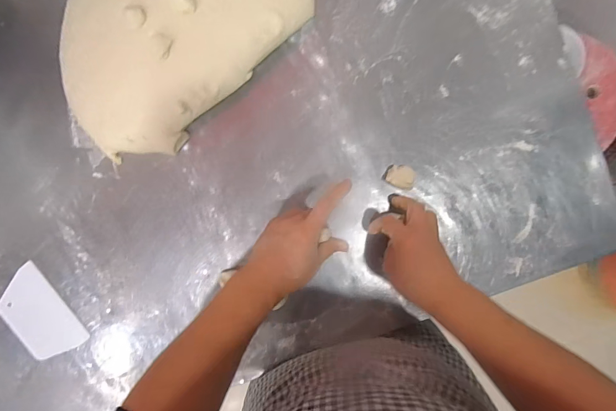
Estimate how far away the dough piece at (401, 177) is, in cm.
46.2
